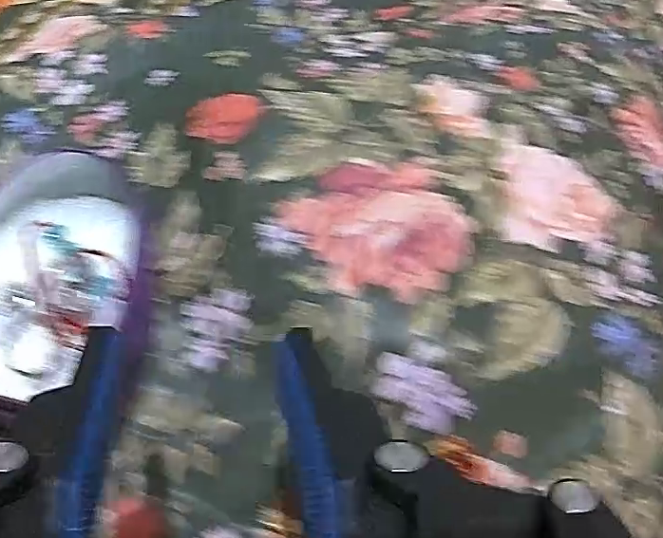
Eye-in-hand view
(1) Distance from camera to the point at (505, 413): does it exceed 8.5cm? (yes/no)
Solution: yes
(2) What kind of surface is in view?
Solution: dark green floral fabric
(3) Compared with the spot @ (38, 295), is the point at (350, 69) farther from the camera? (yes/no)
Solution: yes
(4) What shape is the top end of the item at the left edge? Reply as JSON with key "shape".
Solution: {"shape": "rounded"}
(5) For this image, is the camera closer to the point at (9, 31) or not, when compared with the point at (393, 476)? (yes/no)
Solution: no
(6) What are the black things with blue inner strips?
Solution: gripper fingers
